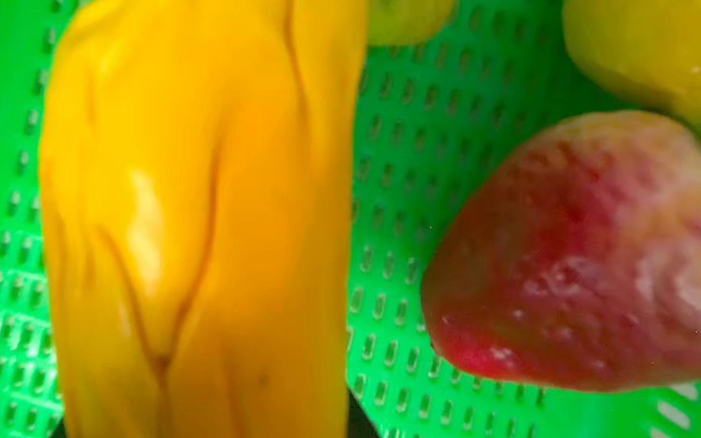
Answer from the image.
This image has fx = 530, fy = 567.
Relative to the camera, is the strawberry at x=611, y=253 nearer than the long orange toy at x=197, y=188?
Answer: Nope.
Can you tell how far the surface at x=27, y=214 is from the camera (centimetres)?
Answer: 14.1 cm.
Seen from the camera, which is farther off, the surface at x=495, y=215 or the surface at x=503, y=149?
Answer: The surface at x=503, y=149.
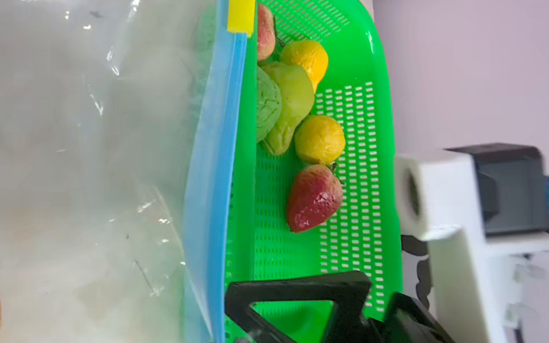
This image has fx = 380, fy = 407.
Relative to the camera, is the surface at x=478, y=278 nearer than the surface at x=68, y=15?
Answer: Yep.
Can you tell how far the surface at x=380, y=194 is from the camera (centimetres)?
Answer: 45.8 cm.
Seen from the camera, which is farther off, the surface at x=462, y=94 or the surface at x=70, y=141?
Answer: The surface at x=462, y=94.
